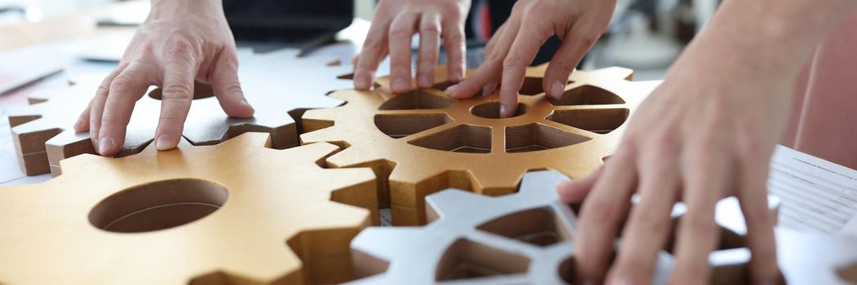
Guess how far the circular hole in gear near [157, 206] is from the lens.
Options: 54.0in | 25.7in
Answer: 25.7in
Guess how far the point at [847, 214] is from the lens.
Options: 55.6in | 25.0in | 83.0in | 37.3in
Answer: 25.0in
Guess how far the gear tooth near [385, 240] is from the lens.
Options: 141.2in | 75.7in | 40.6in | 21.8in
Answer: 21.8in
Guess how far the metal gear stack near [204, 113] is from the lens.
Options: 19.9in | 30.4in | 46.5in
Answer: 30.4in
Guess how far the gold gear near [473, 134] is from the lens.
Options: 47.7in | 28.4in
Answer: 28.4in
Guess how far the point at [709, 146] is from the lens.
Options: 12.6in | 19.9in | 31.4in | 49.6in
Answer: 19.9in
